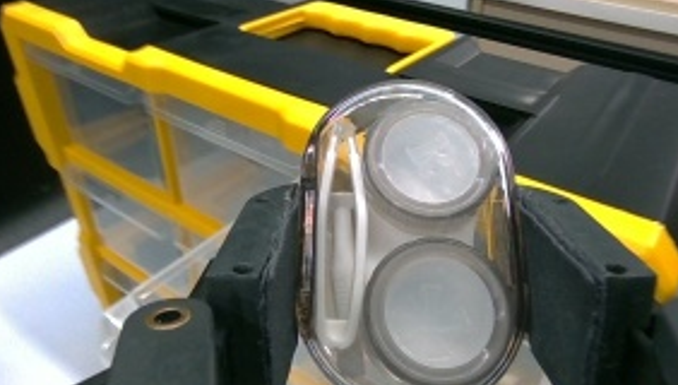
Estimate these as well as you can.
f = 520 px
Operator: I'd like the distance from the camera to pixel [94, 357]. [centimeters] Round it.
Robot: 49 centimeters
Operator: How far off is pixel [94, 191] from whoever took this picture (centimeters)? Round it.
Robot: 38 centimeters
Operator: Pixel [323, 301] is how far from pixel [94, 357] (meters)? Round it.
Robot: 0.47 meters
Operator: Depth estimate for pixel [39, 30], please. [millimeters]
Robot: 314 millimeters
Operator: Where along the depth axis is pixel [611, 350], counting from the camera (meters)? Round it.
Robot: 0.07 meters
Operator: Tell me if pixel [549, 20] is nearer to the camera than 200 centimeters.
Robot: yes
